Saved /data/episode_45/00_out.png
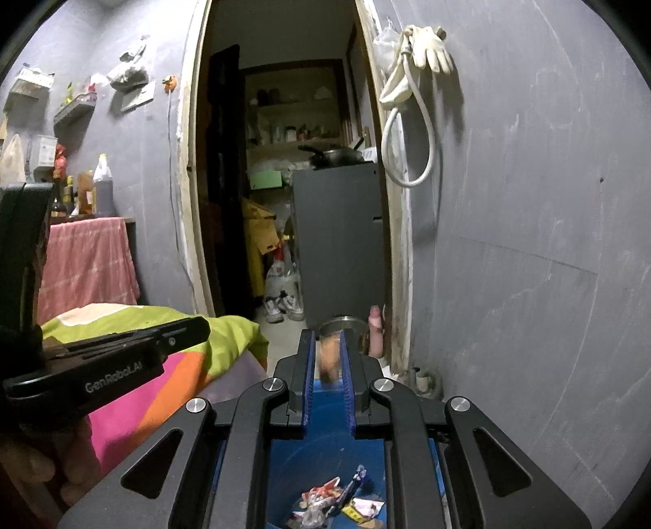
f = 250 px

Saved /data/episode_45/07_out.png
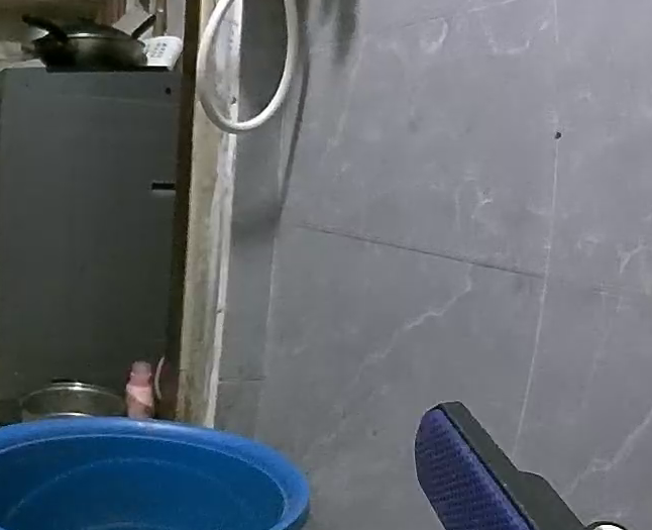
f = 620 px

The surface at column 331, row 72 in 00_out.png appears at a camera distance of 67.9 in.
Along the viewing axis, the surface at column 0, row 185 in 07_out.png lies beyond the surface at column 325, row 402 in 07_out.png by 7.8 in.
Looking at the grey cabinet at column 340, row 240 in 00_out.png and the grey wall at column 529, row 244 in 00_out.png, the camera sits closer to the grey wall.
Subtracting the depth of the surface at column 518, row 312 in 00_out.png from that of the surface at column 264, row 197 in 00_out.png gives 57.5 in.
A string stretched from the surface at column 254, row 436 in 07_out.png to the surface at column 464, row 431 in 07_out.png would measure 44.2 in.
